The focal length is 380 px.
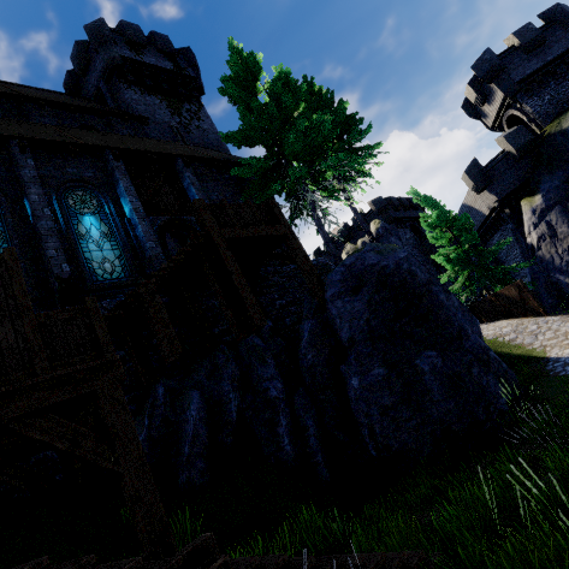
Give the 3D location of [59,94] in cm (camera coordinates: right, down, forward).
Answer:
(-1369, -1156, 2195)

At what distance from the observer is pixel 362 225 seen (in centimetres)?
1900

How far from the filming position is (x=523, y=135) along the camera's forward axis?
84.2 ft

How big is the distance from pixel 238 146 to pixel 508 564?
51.9 feet

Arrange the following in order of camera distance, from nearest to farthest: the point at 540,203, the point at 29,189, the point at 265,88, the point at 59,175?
1. the point at 29,189
2. the point at 59,175
3. the point at 265,88
4. the point at 540,203

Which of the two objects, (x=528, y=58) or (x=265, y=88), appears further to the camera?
(x=528, y=58)

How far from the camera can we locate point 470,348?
11958 mm

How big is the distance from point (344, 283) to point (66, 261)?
7.91 m

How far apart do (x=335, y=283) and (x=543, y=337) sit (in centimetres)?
1097

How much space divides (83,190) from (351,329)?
984cm

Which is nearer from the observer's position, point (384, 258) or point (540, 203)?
point (384, 258)

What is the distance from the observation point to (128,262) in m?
12.1

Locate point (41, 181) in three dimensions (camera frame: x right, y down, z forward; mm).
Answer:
(-7711, -3279, 11583)

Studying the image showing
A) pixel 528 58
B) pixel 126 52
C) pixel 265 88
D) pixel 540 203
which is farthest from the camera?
pixel 528 58

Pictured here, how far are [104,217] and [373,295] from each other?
903 cm

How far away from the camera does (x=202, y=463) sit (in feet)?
26.7

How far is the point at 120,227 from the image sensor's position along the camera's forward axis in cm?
1243

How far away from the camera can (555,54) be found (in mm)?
26043

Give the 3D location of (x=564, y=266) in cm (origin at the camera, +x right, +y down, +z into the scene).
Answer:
(1594, -109, 2295)

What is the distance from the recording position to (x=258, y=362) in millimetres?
10944

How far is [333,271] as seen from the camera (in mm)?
11770

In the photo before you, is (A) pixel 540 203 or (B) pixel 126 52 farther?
(A) pixel 540 203

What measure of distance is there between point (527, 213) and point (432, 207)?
560 cm
